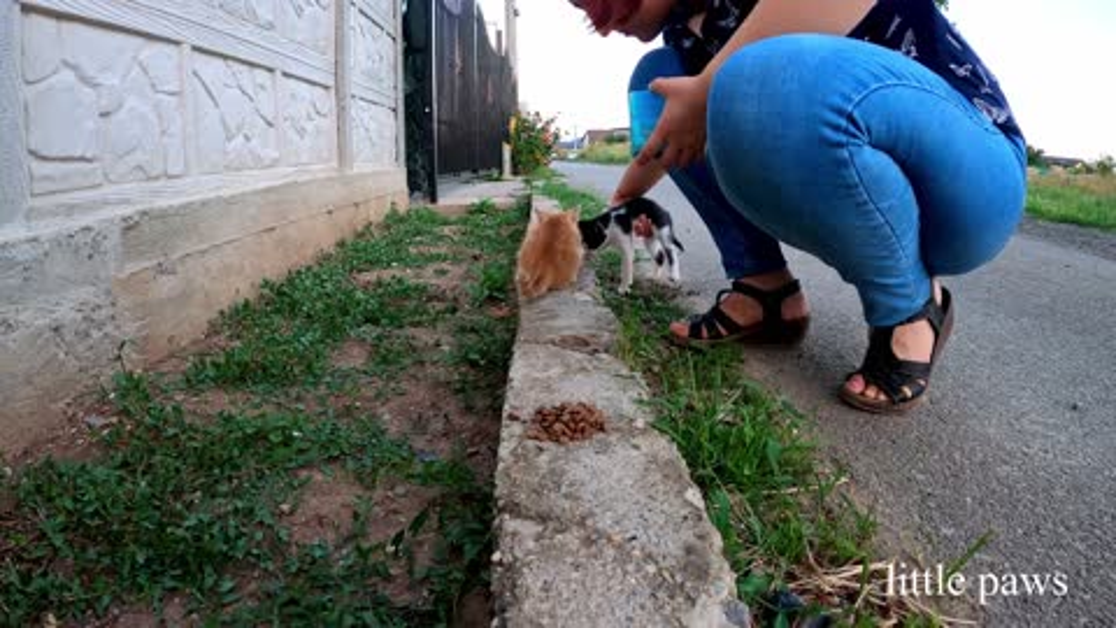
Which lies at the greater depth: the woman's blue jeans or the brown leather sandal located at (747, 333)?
brown leather sandal
